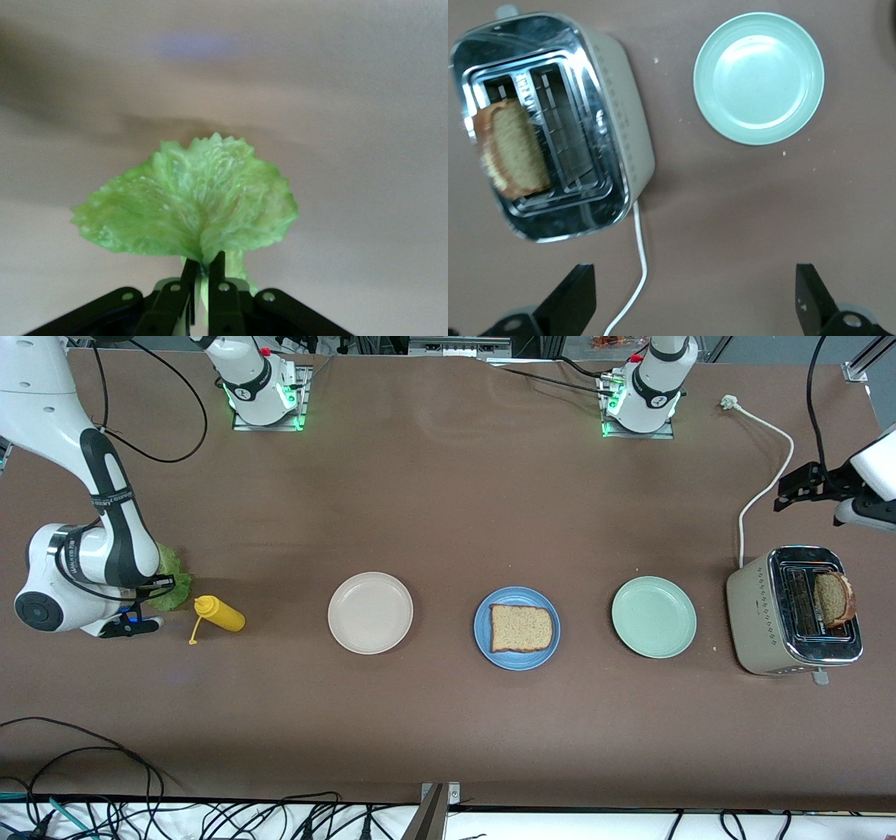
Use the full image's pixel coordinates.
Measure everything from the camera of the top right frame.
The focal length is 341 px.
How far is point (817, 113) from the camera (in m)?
0.55
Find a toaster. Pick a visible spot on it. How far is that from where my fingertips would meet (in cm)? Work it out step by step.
Where the fingertips would meet: at (696, 270), depth ≈ 16.4 cm
Toaster: at (623, 130), depth ≈ 40.6 cm
Ahead = object depth − fingertip depth = 40.6 − 16.4 = 24.2 cm
Right of the fingertips ≈ -10.3 cm
Down from the fingertips ≈ -7.7 cm
Distance = √(ahead² + right² + down²) = √(24.2² + (-10.3)² + (-7.7)²) = 27.4 cm
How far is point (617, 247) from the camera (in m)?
0.59
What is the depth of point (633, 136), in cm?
44.1
